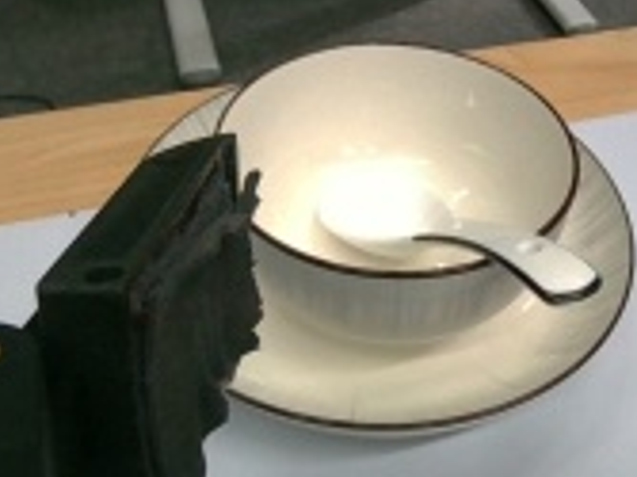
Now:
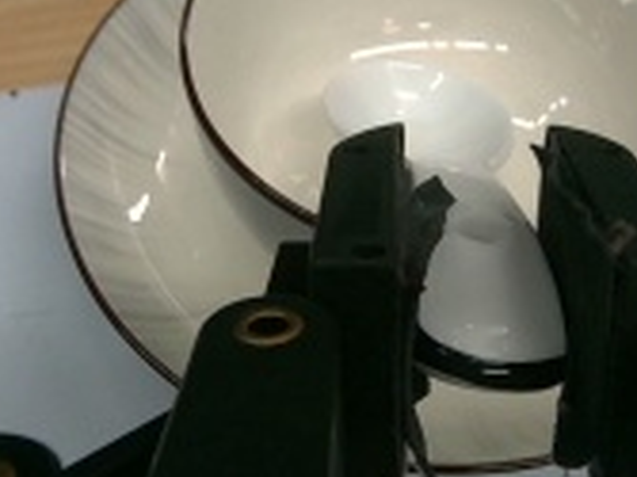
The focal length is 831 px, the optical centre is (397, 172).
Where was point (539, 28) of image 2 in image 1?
[452, 148]
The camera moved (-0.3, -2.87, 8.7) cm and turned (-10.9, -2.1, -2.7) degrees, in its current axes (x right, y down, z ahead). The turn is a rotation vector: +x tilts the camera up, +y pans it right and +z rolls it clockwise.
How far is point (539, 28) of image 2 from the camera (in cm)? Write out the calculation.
Match in image 1: (452, 148)
Lens distortion: small
Corrected for the turn = (452, 148) rotated by (10.9, 2.1, 2.7) degrees = (489, -10)
Shift in x = 489 − 539 = -50 px
Pixels from centre = 489 − 397 = 92 px
Depth = (focal length × move right − pixels from centre × move ahead) ÷ shift = (831 × (-0.3) − 92 × 8.7) ÷ (-50) = (-249.3 − 800.4) ÷ (-50) = -1049.7 ÷ (-50) = 21.0 cm
